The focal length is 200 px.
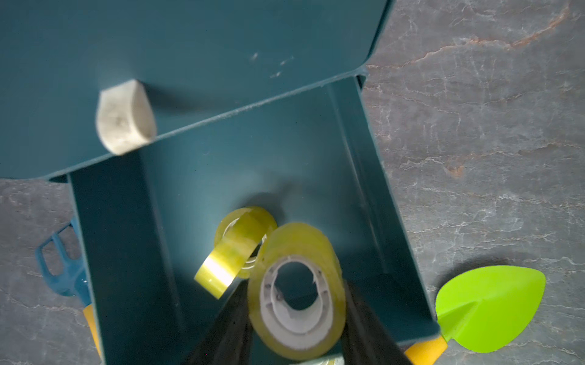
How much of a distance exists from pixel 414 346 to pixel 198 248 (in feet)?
0.755

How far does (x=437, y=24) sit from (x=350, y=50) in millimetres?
262

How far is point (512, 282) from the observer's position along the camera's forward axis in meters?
0.204

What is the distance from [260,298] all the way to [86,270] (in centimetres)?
11.5

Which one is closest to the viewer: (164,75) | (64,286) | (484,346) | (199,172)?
(164,75)

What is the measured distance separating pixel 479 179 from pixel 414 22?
191 millimetres

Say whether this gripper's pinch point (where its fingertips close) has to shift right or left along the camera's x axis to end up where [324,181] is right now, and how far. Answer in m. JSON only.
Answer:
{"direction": "right", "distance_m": 0.024}

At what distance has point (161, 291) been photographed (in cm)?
16.0

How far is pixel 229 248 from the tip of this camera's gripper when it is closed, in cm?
4.7

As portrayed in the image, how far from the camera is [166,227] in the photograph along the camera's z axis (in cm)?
17.3

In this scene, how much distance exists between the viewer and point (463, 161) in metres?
0.231

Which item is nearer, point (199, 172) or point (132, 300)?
point (132, 300)

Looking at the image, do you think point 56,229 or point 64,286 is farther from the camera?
point 56,229

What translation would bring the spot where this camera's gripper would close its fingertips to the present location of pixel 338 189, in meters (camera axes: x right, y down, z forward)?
(0.035, -0.042, 0.067)

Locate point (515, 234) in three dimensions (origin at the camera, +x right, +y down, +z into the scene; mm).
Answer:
(238, 57, 219)

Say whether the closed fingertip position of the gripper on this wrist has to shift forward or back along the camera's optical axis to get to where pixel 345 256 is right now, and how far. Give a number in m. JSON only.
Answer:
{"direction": "forward", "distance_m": 0.064}

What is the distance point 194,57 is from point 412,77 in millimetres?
265

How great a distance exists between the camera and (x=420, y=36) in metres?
0.251

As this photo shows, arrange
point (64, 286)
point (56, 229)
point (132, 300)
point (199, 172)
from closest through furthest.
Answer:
point (132, 300)
point (199, 172)
point (64, 286)
point (56, 229)

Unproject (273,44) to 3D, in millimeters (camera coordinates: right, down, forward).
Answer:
(-7, -40, 67)

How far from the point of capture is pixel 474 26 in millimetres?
245

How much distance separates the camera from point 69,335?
0.261 meters

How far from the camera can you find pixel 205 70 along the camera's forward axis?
6.9cm

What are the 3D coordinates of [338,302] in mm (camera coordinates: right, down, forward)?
(17, 43, 75)

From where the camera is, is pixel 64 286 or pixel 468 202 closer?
pixel 468 202

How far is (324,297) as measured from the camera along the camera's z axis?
7.8cm

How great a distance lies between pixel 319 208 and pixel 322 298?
0.288 ft
